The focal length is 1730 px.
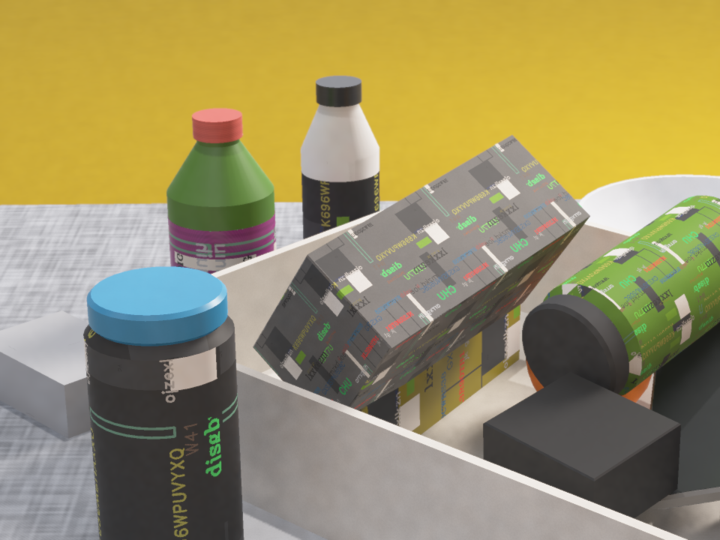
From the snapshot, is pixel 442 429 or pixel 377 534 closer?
pixel 377 534

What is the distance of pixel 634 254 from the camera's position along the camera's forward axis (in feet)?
2.957

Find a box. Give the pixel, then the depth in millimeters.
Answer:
(420, 277), 875 millimeters

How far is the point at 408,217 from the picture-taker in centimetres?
89.6

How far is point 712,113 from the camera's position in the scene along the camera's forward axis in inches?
150.06

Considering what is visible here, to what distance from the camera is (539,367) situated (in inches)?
35.41

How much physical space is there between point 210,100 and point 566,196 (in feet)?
10.084

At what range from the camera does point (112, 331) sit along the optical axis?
0.777 m

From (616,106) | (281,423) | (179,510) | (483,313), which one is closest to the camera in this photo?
(179,510)

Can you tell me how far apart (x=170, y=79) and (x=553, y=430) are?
11.193 feet

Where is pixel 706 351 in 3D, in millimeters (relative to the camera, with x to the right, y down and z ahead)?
(188, 44, 942)

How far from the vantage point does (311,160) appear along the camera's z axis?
112.9 cm

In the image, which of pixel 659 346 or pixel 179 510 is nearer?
pixel 179 510

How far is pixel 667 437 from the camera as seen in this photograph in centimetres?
82.6

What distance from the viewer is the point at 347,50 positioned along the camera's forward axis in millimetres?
4391

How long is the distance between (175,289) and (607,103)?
318.7 cm

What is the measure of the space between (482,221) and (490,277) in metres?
0.036

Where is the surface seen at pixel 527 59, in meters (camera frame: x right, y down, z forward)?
(0.414, -0.519, 4.279)
